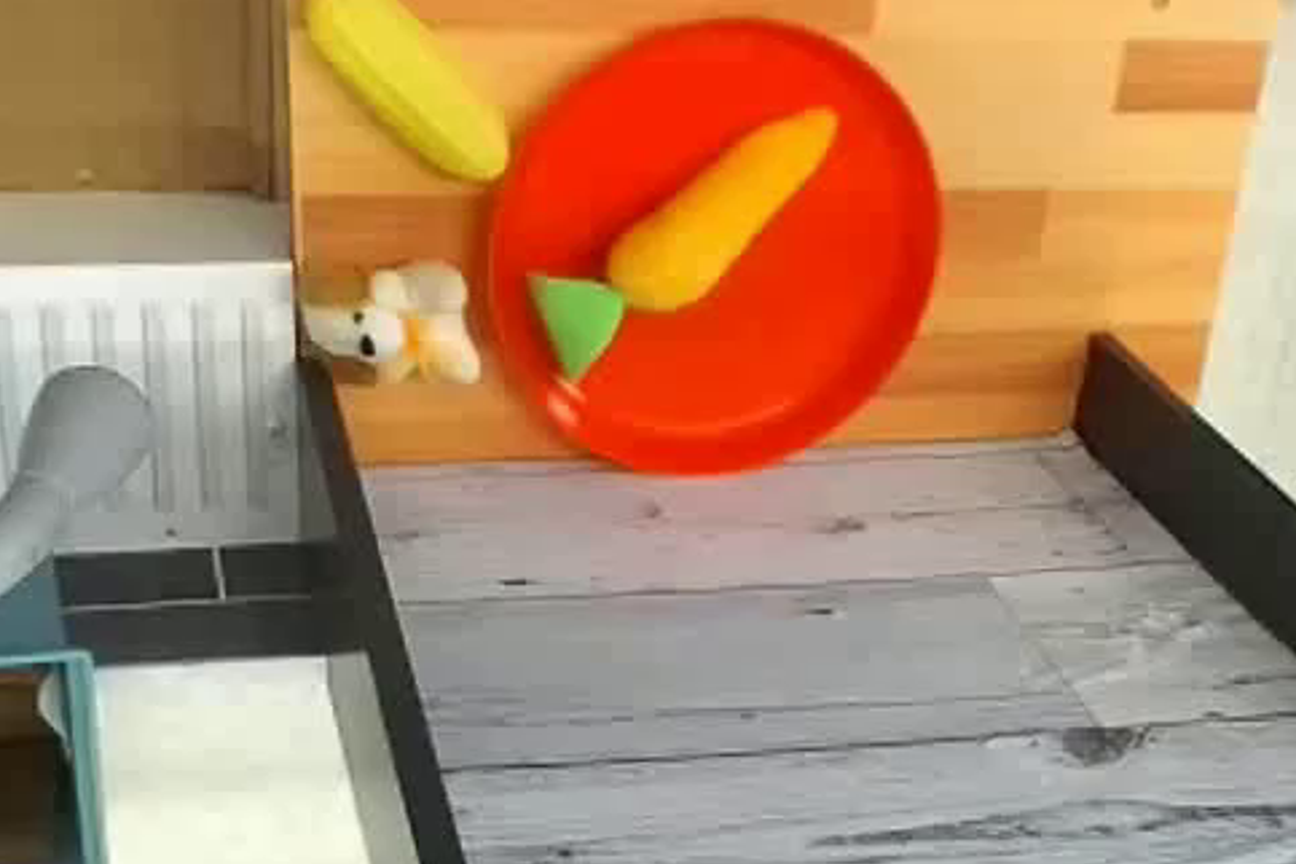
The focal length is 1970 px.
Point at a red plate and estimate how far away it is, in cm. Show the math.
Position in the image: (854, 312)
Endpoints: (478, 248), (943, 248)
Size in the image = 943 - 478 = 465 px
Actual size: about 18.4 cm
Distance = focal length * actual size / size in the image = 1970 * 18.4 / 465 = 78.0 cm
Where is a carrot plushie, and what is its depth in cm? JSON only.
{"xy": [720, 216], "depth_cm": 75.9}
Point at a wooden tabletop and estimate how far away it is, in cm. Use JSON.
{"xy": [1071, 14], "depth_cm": 77.1}
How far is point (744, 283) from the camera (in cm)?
78.6
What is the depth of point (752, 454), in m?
0.810
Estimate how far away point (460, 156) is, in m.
0.721
